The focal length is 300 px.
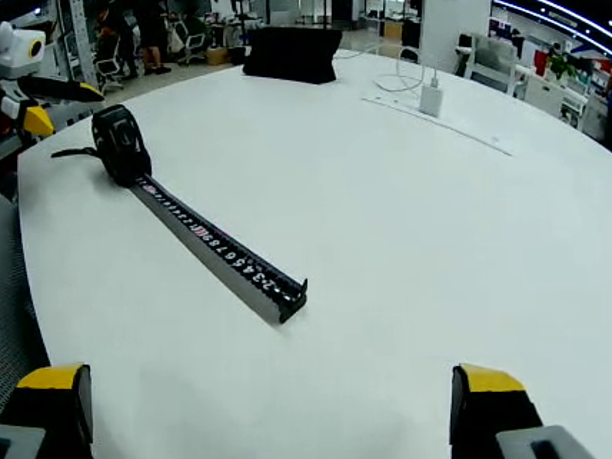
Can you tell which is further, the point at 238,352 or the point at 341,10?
the point at 341,10

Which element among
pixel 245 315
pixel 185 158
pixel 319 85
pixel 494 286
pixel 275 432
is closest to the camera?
pixel 275 432

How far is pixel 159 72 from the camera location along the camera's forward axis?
3.97 m

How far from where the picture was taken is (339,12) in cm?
502.4

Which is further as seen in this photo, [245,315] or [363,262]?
[363,262]

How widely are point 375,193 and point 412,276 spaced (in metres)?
0.11

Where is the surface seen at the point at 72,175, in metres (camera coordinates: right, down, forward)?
(-0.321, -0.077, 0.325)

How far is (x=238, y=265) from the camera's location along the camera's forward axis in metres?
0.20

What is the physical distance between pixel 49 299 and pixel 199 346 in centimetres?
14.3

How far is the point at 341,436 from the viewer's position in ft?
0.44

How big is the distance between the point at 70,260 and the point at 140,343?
122mm

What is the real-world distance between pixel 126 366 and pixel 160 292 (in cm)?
6.2

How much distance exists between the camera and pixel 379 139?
0.40 m

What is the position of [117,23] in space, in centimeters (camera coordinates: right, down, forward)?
(-273.3, -320.4, 317.3)

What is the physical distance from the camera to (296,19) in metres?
4.94

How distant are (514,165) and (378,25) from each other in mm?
6351

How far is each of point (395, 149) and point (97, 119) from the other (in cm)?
36.7

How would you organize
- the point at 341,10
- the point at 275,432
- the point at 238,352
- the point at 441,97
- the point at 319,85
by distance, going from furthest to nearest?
the point at 341,10 → the point at 319,85 → the point at 441,97 → the point at 238,352 → the point at 275,432

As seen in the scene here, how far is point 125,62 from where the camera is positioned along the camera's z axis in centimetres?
355.3

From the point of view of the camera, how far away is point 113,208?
0.27 m

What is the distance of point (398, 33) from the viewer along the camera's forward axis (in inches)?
195.41

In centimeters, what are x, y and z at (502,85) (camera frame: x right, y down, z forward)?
(192.2, -132.9, 219.8)

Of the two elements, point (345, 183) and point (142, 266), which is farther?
point (345, 183)
